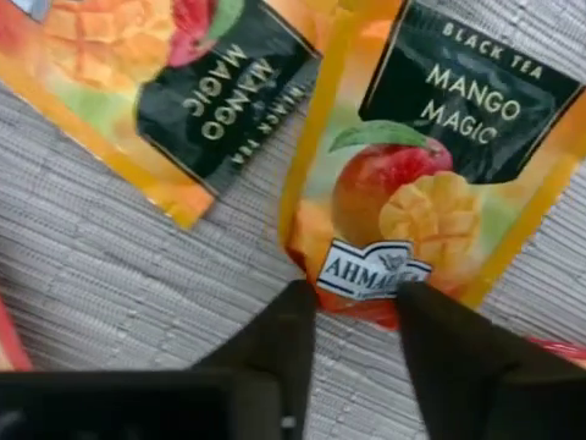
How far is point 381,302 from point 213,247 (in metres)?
0.04

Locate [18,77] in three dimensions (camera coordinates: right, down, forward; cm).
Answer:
(-5.6, -2.9, 8.4)

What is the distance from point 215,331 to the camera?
9.5 centimetres

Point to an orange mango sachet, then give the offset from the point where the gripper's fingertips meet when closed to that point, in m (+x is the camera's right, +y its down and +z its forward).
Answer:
[451,172], offset (0.017, -0.029, -0.025)

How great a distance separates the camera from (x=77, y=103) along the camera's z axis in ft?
0.28

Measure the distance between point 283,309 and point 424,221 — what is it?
0.04 m

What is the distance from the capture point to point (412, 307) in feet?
0.29

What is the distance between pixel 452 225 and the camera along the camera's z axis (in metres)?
0.09

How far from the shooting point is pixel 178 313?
9.4cm

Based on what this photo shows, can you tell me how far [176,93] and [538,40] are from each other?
81mm

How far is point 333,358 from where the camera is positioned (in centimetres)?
10.0

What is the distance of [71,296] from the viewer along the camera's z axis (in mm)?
92

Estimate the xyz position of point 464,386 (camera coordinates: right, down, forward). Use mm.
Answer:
(30, 29, 66)

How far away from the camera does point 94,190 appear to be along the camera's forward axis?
0.288ft
